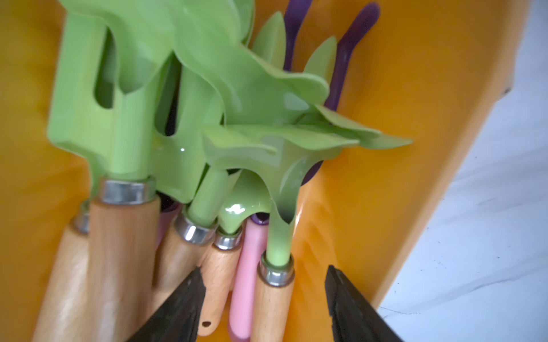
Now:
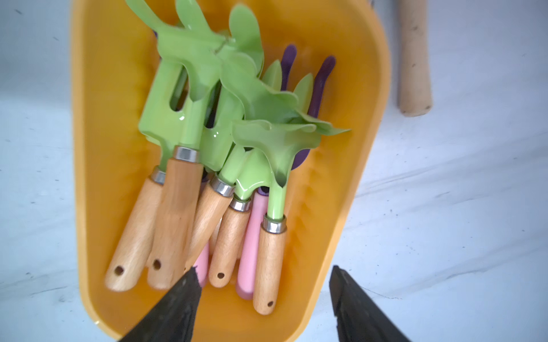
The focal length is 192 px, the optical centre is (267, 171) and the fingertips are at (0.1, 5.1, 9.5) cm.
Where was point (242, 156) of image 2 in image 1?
[223, 181]
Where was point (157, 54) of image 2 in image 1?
[58, 4]
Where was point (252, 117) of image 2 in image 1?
[237, 116]
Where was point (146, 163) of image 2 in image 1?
[77, 186]
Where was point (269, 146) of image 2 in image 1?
[266, 165]
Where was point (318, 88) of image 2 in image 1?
[341, 61]
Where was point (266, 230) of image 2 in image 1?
[265, 281]
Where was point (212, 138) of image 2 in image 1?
[175, 152]
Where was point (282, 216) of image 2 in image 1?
[287, 260]
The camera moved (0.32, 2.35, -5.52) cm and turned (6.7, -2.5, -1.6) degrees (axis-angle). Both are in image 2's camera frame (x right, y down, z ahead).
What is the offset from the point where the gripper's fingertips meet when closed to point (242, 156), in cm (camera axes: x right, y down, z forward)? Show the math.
In image 1: (223, 181)
Lens distortion: small
Corrected for the turn = (223, 181) rotated by (-6.7, 2.5, 1.6) degrees = (231, 202)
Shift in y = 202 - 156 = 46 px
Pixels from centre = 202 - 171 = 31 px
Depth = (focal length * move down - pixels from centre * move ahead) / shift = (192 * 2.35 - 31 * (-5.52)) / 46 = (451.2 - (-171.12)) / 46 = 622.32 / 46 = 13.5 cm
Right of the camera = (x - centre x) * depth / focal length = (242 - 267) * 13.5 / 192 = -1.8 cm
Down from the camera = (y - centre y) * depth / focal length = (156 - 171) * 13.5 / 192 = -1.1 cm
From the fingertips = (right, down, depth) - fingertips = (-1.8, -1.1, 13.5) - (0.1, 5.1, 9.5) = (-1.9, -6.2, 4.0) cm
Is that point where the fingertips would close? no
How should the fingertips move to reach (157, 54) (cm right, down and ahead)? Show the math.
In image 1: (58, 4)
Lens distortion: small
Corrected for the turn = (58, 4) rotated by (-6.7, 2.5, 1.6) degrees = (96, 41)
Shift in x = 96 - 157 = -61 px
Pixels from centre = 96 - 267 = -171 px
Depth = (focal length * move right - pixels from centre * move ahead) / shift = (192 * 0.32 - (-171) * (-5.52)) / (-61) = (61.44 - 943.92) / (-61) = -882.48 / (-61) = 14.5 cm
Right of the camera: about -8.4 cm
Down from the camera: about -8.2 cm
From the fingertips = (right, down, depth) - fingertips = (-8.4, -8.2, 14.5) - (0.1, 5.1, 9.5) = (-8.5, -13.3, 5.0) cm
Is that point where the fingertips would close? no
